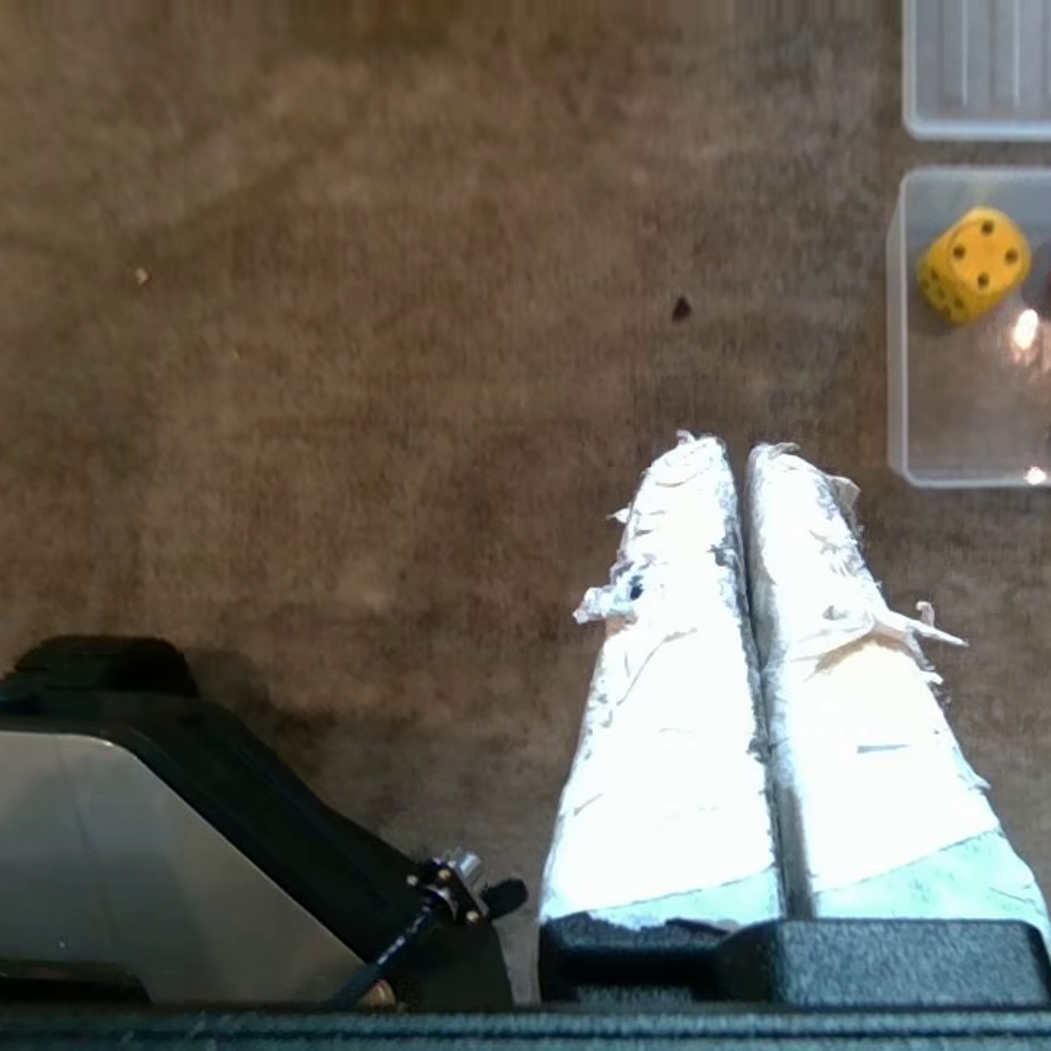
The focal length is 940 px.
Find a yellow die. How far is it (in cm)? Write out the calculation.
Position in the image: (978, 260)
Opposite edges: (944, 232), (1002, 296)
Apparent size = √((1002 - 944)² + (296 - 232)²) = 86 px
Physical size ≈ 5.1 cm
Depth = focal length · physical size / apparent size = 940 · 5.1 / 86 = 55.7 cm
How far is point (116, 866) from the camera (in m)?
0.369
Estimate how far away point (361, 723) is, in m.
0.622
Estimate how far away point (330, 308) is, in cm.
61.7
